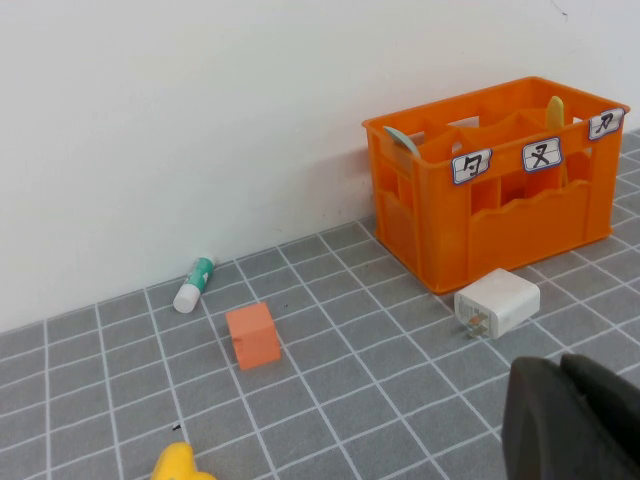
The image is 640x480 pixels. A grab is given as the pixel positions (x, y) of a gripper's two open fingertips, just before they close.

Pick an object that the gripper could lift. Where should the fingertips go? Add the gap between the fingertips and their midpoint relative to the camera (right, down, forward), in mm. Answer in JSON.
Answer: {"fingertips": [[451, 322], [547, 298]], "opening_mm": 86, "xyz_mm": [156, 53, 518]}

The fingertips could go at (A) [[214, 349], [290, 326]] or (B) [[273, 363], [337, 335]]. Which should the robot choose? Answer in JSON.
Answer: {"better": "A", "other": "slips"}

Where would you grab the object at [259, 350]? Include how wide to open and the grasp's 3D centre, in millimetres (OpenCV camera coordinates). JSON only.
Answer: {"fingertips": [[222, 354], [287, 334]], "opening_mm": 58, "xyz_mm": [-53, 83, 523]}

